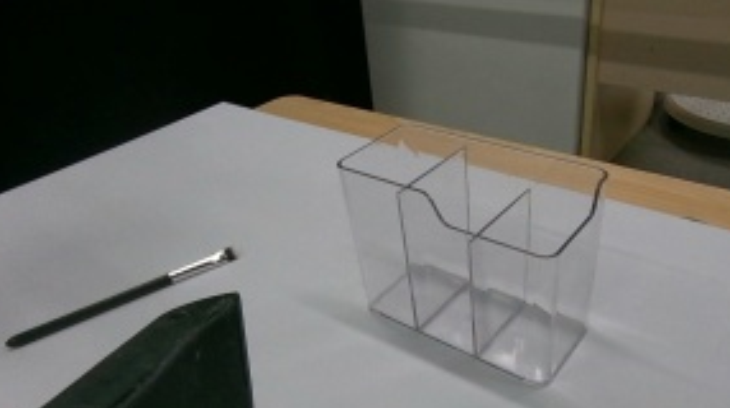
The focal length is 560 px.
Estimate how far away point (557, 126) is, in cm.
156.4
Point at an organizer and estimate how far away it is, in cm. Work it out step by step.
Position in the image: (476, 210)
Opposite edges: (352, 226), (594, 281)
Apparent size = √((594 − 352)² + (281 − 226)²) = 248 px
True size ≈ 13.3 cm
Depth = focal length × true size ÷ apparent size = 560 × 13.3 ÷ 248 = 30.0 cm
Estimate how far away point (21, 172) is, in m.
1.205
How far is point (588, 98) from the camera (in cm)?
148.0
